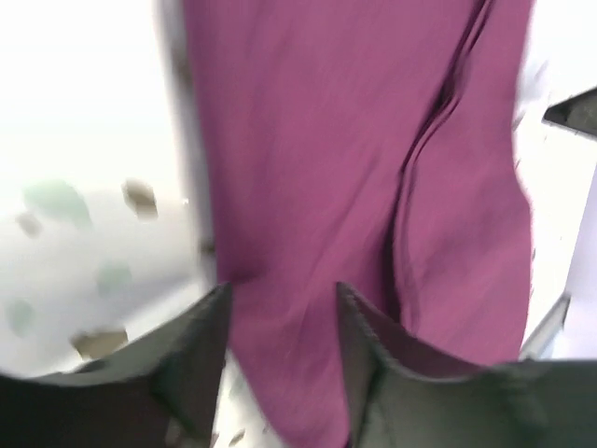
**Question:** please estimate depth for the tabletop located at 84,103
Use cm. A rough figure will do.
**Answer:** 11

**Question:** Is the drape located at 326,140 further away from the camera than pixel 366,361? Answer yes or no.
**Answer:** yes

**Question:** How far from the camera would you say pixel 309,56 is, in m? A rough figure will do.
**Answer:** 0.16

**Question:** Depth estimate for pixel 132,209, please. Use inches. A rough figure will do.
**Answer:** 5

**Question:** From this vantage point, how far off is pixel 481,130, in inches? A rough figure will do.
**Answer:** 11

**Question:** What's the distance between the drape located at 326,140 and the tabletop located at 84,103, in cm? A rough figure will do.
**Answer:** 10

